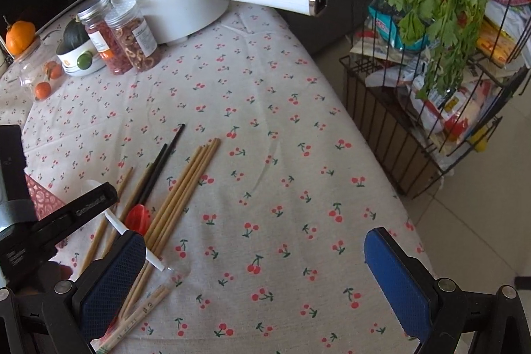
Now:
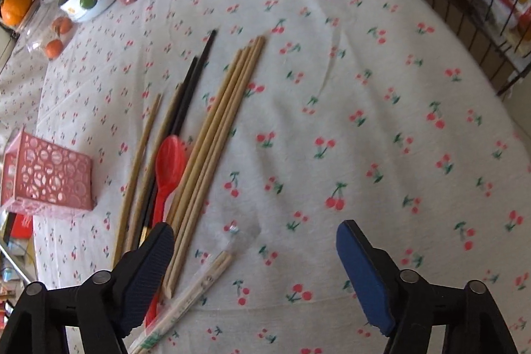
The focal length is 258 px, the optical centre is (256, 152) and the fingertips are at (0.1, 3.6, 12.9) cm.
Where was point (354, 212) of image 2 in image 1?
[267, 276]
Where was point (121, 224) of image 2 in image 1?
[86, 263]
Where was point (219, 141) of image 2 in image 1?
[175, 215]
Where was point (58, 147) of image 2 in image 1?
[43, 188]
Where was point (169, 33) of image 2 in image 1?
[147, 116]
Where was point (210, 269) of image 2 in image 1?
[151, 298]
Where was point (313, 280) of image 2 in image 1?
[234, 321]
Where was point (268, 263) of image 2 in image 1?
[202, 307]
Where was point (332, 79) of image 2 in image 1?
[264, 180]
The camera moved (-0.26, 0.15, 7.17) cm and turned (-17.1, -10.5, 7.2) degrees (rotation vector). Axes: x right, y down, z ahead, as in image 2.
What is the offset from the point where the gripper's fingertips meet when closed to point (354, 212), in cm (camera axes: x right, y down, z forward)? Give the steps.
Same point in image 1: (267, 276)
Lens distortion: too large to triangulate
Estimated depth ≈ 14.7 cm
Right of the camera ≈ 6.0 cm
Down from the camera ≈ 3.7 cm
Offset = (right, down, depth) - fingertips = (6.0, 3.7, 14.7) - (0.1, 3.6, 12.9) = (5.9, 0.1, 1.8) cm
Between the fingers? no
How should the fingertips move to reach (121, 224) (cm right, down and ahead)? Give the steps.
Same point in image 1: (86, 263)
Lens distortion: too large to triangulate
Estimated depth ≈ 21.4 cm
Right of the camera ≈ -12.8 cm
Down from the camera ≈ 6.9 cm
Offset = (right, down, depth) - fingertips = (-12.8, 6.9, 21.4) - (0.1, 3.6, 12.9) = (-12.9, 3.3, 8.5) cm
Between the fingers? no
